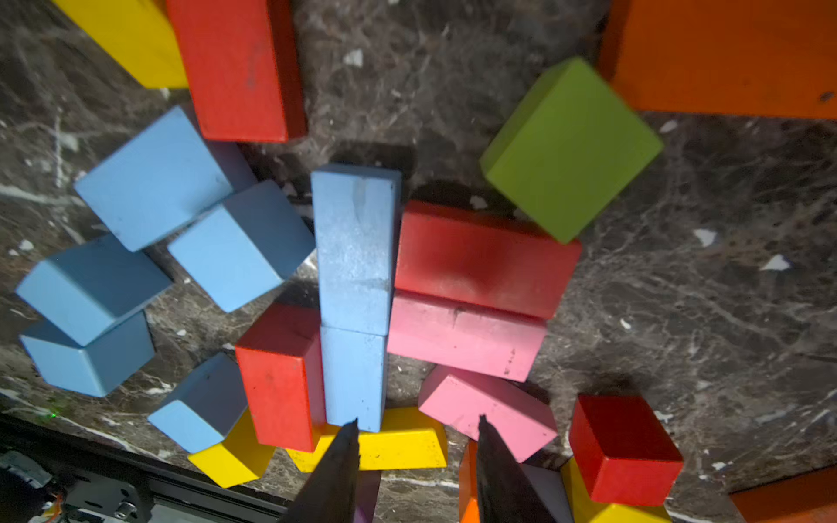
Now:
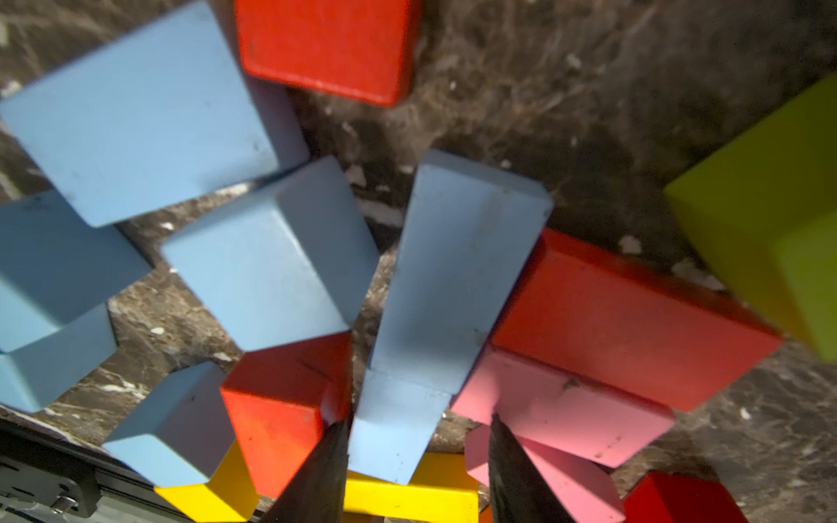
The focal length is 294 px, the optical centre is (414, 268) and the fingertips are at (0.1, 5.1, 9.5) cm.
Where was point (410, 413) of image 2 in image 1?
[360, 358]
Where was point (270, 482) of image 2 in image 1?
[271, 427]
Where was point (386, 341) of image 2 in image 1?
[326, 300]
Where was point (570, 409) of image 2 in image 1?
[468, 332]
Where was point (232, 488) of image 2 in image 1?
[247, 450]
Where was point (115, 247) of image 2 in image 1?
[146, 267]
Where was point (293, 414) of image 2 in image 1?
[285, 363]
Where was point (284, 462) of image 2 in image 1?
[280, 406]
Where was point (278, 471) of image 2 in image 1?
[276, 416]
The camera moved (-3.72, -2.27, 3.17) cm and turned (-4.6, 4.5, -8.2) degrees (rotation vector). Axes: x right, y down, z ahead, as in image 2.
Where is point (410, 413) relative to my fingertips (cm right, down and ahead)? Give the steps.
In image 1: (360, 358)
Lens distortion: small
With the camera's turn undone = (360, 358) rotated by (4.6, -4.5, 8.2) degrees = (326, 324)
Shift in y = 324 - 413 = -89 px
Pixels from centre = 324 - 268 = 56 px
Depth = (focal length * move down - pixels from centre * move ahead) / shift = (294 * (-2.27) - 56 * 3.17) / (-89) = (-667.38 - 177.52) / (-89) = -844.9 / (-89) = 9.5 cm
Right of the camera ~ -0.1 cm
Down from the camera ~ 4.4 cm
From the fingertips = (right, down, depth) - fingertips = (-0.1, 4.4, 9.5) - (0.1, 5.1, 9.5) = (-0.2, -0.7, 0.0) cm
Is that point where the fingertips would close? yes
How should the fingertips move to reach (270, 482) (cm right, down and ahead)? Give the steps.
In image 1: (271, 427)
Lens distortion: small
With the camera's turn undone = (271, 427) rotated by (4.6, -4.5, 8.2) degrees = (227, 381)
Shift in y = 381 - 482 = -101 px
Pixels from centre = 381 - 268 = 113 px
Depth = (focal length * move down - pixels from centre * move ahead) / shift = (294 * (-2.27) - 113 * 3.17) / (-101) = (-667.38 - 358.21) / (-101) = -1025.59 / (-101) = 10.2 cm
Right of the camera ~ -5.0 cm
Down from the camera ~ 7.0 cm
From the fingertips = (right, down, depth) - fingertips = (-5.0, 7.0, 10.2) - (0.1, 5.1, 9.5) = (-5.1, 1.9, 0.7) cm
Is that point where the fingertips would close? no
